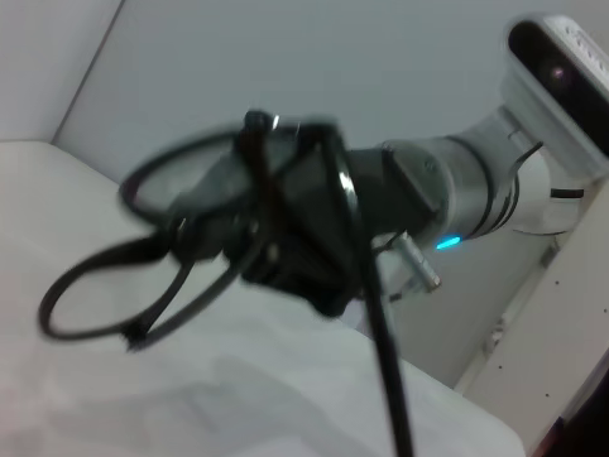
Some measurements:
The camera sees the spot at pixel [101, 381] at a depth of 0.454 m.
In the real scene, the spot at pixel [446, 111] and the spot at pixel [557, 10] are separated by 0.136 m, point to point.
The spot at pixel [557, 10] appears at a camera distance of 0.728 m.
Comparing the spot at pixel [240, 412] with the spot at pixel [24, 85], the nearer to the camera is the spot at pixel [240, 412].
